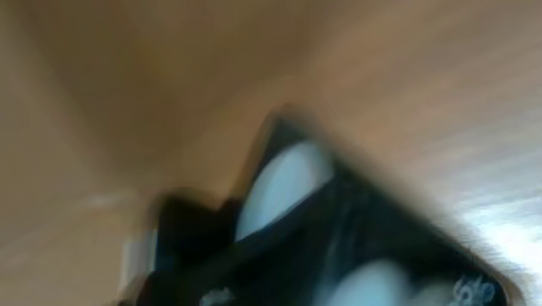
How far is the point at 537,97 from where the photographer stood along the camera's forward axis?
0.26m

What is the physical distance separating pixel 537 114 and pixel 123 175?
1.935 feet

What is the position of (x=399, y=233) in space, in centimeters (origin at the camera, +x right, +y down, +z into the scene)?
(4.0, 2.5, 17.3)

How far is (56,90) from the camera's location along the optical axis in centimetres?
78.9

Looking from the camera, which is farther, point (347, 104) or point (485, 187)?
point (347, 104)

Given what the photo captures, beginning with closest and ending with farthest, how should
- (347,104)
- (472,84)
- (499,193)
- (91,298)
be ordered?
(472,84), (499,193), (347,104), (91,298)

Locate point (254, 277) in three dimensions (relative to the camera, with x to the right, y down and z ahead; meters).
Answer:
(-0.006, 0.045, 0.208)

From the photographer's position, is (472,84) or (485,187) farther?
(485,187)

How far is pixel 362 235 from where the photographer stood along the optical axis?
7.29 inches

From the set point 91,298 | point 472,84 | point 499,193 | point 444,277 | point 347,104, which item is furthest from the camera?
point 91,298

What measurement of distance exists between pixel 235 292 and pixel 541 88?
166 millimetres

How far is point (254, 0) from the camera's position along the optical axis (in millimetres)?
381

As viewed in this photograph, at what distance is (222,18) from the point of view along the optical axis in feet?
1.37

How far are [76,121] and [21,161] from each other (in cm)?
10.6

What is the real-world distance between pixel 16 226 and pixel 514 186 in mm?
703

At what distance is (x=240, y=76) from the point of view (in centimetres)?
43.7

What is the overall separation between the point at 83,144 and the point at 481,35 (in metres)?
0.66

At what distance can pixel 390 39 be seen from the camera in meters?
0.31

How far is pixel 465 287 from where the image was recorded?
148 millimetres

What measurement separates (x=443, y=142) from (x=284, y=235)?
0.14 meters

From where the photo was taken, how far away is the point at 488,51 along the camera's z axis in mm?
266

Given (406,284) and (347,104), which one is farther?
(347,104)

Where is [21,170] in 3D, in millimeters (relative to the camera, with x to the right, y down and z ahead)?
(-347, 25, 817)
